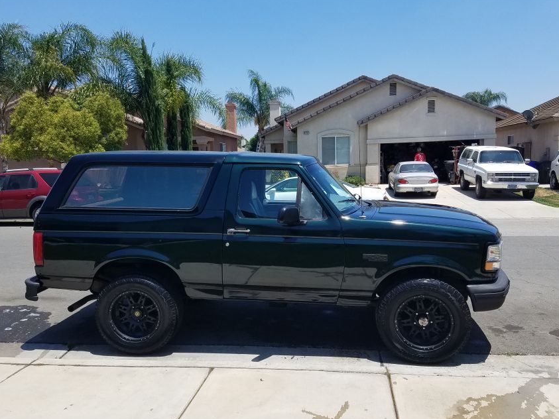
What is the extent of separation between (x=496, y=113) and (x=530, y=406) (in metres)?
24.8

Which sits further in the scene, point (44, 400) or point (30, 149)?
point (30, 149)

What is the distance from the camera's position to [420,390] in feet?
13.7

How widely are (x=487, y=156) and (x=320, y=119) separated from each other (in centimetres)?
950

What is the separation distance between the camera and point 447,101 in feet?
86.3

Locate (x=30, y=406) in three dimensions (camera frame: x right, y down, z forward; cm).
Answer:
(-190, 150, 399)

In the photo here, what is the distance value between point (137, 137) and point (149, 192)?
2485cm

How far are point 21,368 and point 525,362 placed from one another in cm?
460

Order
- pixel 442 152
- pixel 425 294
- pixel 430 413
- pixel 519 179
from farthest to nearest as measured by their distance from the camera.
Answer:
pixel 442 152 → pixel 519 179 → pixel 425 294 → pixel 430 413

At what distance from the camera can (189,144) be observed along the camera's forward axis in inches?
1129

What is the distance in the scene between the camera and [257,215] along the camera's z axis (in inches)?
193

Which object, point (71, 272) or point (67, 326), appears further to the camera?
point (67, 326)

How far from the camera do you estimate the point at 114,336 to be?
5036 mm

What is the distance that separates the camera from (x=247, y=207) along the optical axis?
4931 mm

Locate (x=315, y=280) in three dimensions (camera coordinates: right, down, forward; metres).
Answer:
(0.33, 0.65, 4.81)

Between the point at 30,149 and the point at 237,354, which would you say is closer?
the point at 237,354

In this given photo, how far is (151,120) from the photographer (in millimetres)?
25284

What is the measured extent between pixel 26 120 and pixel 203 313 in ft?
56.0

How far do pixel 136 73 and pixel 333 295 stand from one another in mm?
22887

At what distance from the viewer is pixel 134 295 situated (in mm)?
5042

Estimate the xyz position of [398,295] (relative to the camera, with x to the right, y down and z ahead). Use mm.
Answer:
(1060, 763, 4676)

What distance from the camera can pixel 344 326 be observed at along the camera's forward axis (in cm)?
587

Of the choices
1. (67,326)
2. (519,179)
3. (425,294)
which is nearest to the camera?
(425,294)
